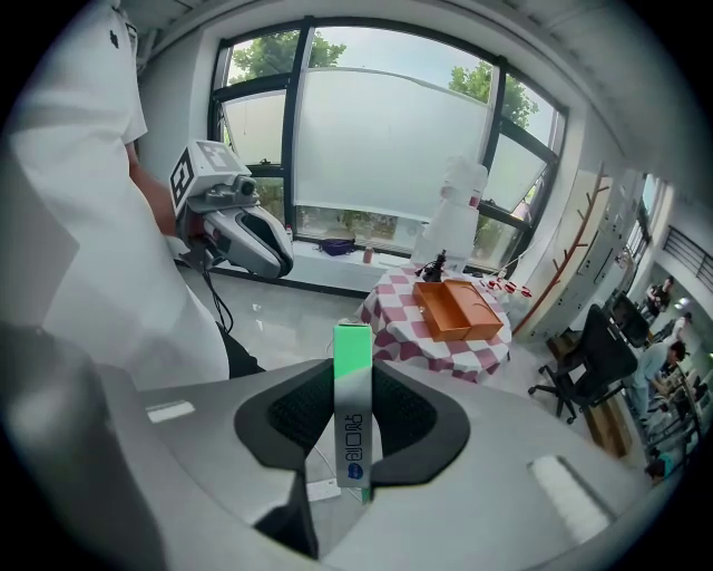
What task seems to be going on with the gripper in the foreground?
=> The gripper is holding a slim box upright, seemingly to move it somewhere else.
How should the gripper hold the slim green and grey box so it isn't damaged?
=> Grip it gently but firmly around its sides so that it neither slips nor gets crushed.
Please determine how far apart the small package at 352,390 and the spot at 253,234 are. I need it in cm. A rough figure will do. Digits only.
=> 17
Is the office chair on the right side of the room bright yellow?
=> No, it's black.
